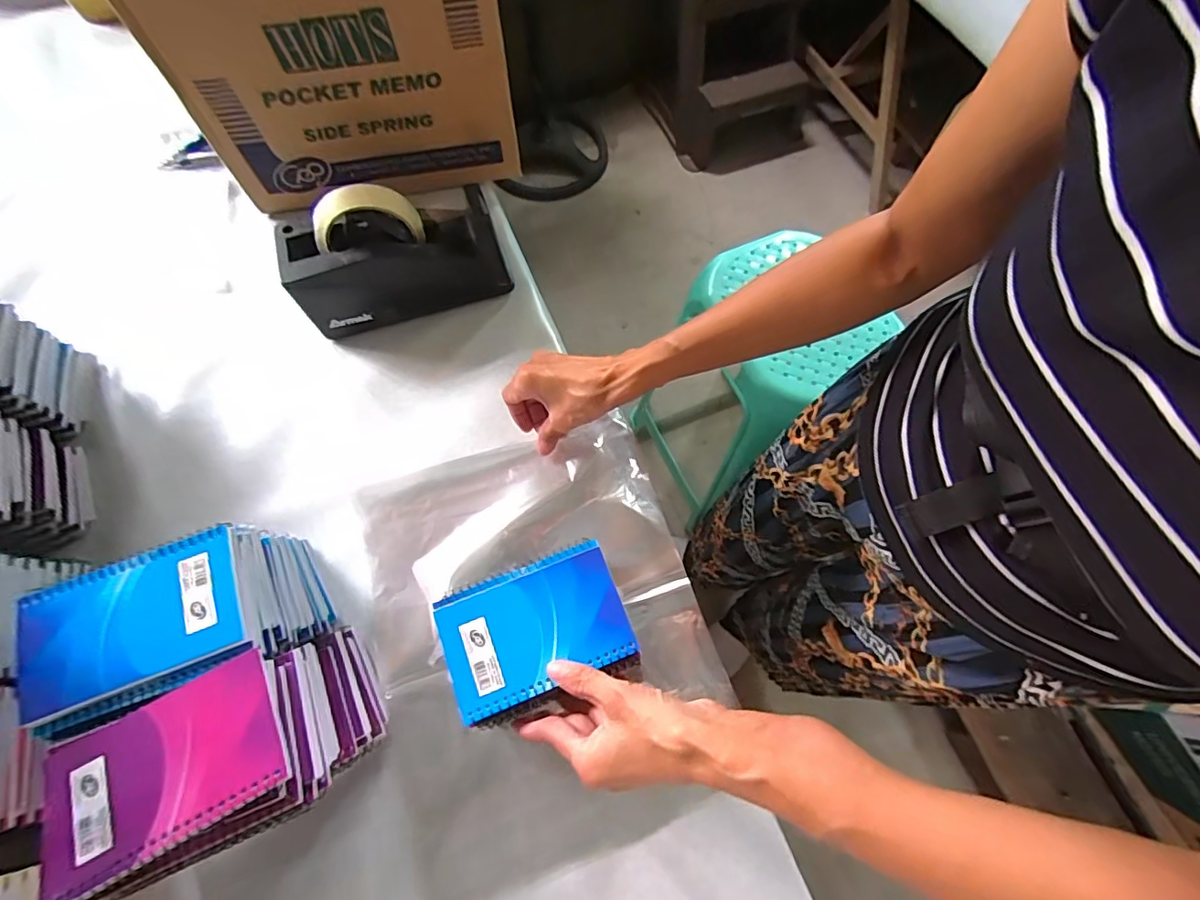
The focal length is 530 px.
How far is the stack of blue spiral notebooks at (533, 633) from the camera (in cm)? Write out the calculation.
Endpoints: (447, 673), (623, 605)
True size ≈ 14.2 cm
Apparent size = √((623 − 447)² + (673 − 605)²) = 189 px
Depth = focal length × true size / apparent size = 530 × 14.2 / 189 = 39.8 cm
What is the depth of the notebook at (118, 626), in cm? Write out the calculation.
Endpoints: (16, 669), (237, 582)
True size ≈ 15.6 cm
Apparent size = √((237 − 16)² + (669 − 582)²) = 238 px
Depth = focal length × true size / apparent size = 530 × 15.6 / 238 = 34.7 cm
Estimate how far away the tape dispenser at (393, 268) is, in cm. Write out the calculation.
Endpoints: (281, 285), (494, 227)
True size ≈ 21.7 cm
Apparent size = √((494 − 281)² + (285 − 227)²) = 221 px
Depth = focal length × true size / apparent size = 530 × 21.7 / 221 = 52.0 cm
